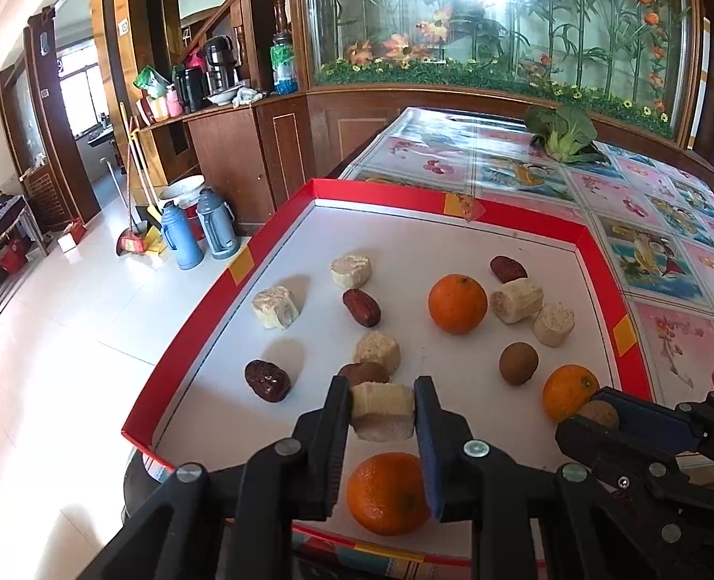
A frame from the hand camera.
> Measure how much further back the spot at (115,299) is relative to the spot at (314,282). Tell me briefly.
The gap is 122.0 cm.
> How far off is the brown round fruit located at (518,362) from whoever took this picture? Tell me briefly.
The depth is 14.9 cm.
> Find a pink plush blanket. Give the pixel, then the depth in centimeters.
The camera can't see the pink plush blanket from here.
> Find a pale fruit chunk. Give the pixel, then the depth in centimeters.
(383,416), 10.5 cm
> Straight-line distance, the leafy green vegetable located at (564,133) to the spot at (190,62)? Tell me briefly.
Roughly 185.4 cm.
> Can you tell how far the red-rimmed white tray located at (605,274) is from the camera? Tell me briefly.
The red-rimmed white tray located at (605,274) sits about 19.2 cm away.
